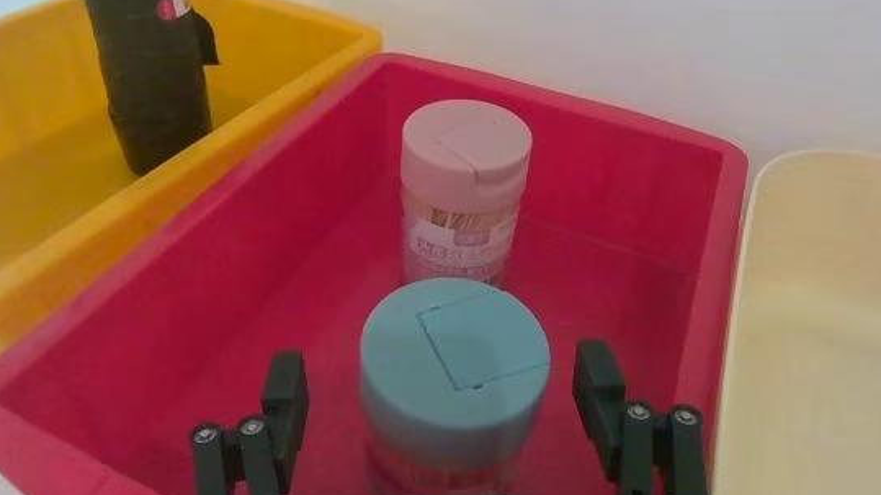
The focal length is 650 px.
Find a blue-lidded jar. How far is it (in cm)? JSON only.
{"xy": [456, 363], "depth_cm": 16.2}
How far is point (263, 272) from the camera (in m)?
0.268
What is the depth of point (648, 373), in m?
0.263
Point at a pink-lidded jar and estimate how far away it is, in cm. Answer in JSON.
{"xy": [463, 187], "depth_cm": 23.1}
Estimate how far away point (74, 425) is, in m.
0.195
